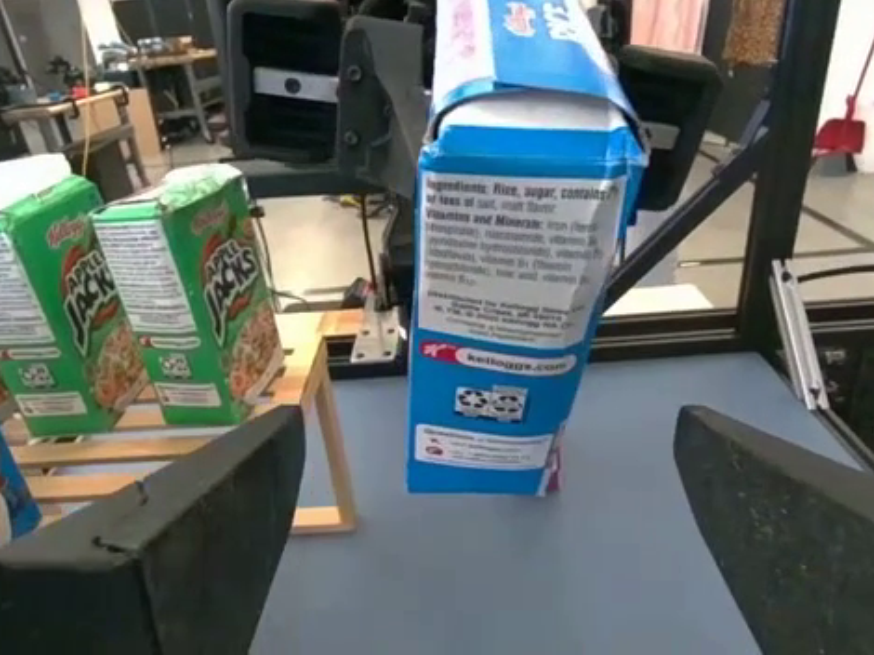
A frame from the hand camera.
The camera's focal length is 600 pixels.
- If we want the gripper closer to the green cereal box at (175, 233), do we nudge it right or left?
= left
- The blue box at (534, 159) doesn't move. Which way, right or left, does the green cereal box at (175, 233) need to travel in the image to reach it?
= right
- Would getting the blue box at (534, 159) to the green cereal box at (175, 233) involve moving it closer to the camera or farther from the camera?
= farther
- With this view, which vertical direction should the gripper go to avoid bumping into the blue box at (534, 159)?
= down
